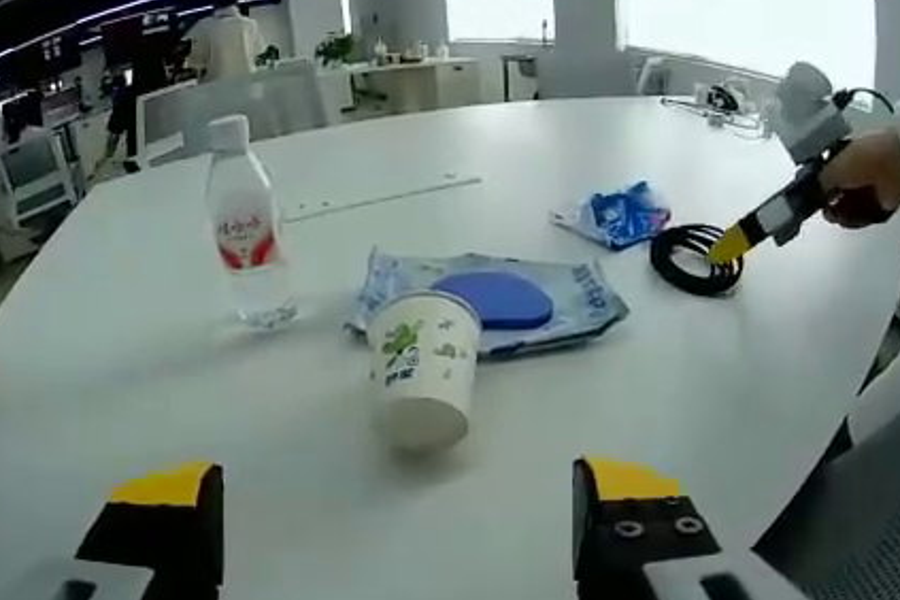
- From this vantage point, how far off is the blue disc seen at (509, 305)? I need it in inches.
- The camera is 13.9 in from the blue disc seen at (509, 305).
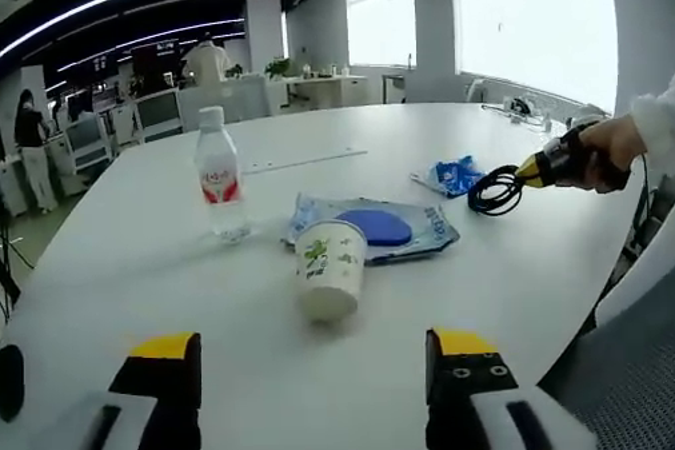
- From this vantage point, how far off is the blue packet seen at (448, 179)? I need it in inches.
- The camera is 18.7 in from the blue packet seen at (448, 179).
